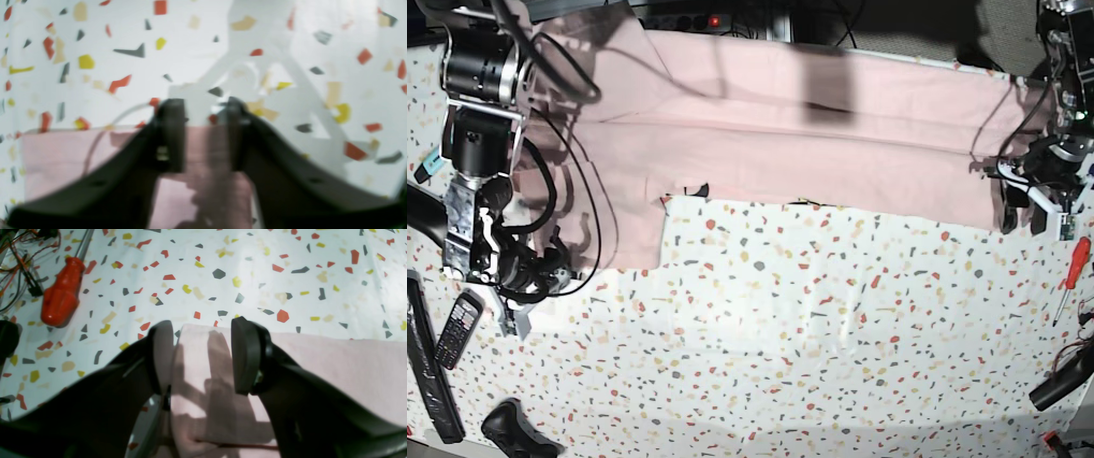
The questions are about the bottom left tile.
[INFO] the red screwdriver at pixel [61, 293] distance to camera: 17.8 cm
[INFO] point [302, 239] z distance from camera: 20.2 cm
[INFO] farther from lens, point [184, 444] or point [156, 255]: point [156, 255]
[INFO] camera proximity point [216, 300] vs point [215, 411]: point [215, 411]
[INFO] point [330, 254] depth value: 19.2 cm
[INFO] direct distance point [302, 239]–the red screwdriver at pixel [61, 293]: 27.5 cm
